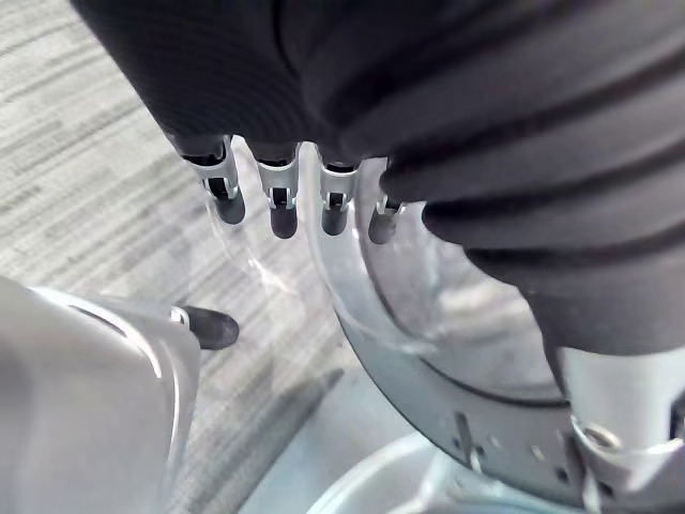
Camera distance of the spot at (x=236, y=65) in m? 0.066 m
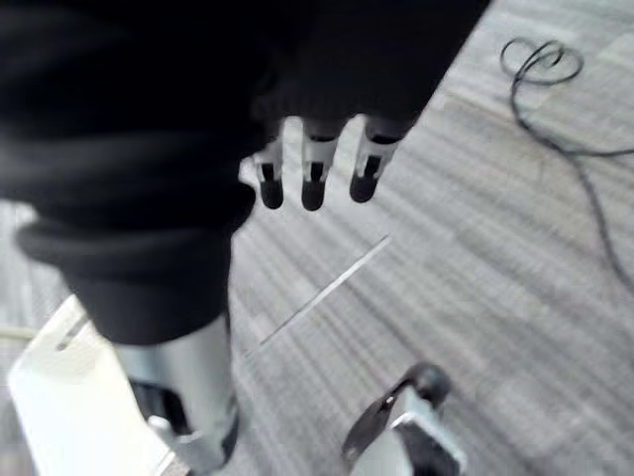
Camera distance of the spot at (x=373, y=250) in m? 0.549 m
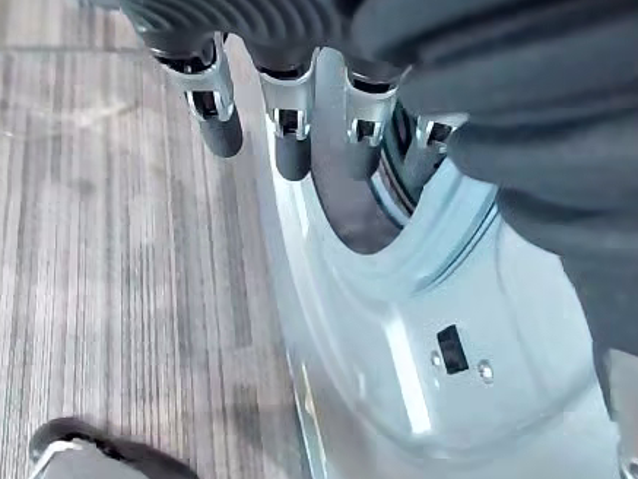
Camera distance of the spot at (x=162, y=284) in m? 0.610 m
